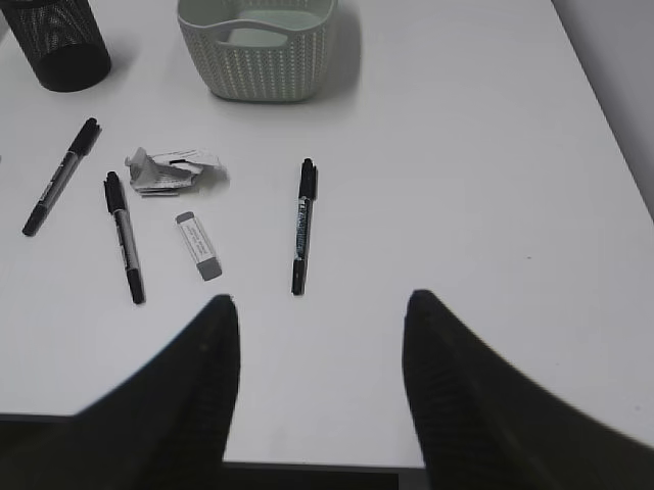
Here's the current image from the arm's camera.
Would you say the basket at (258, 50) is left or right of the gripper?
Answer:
Left
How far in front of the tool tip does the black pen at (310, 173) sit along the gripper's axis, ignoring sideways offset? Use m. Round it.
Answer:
0.32 m
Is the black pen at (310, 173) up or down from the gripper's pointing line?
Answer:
Down
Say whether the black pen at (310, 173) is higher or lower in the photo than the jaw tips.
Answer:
Higher
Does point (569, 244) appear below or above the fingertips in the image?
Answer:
Above
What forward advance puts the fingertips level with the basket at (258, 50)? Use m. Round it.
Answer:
0.38 m
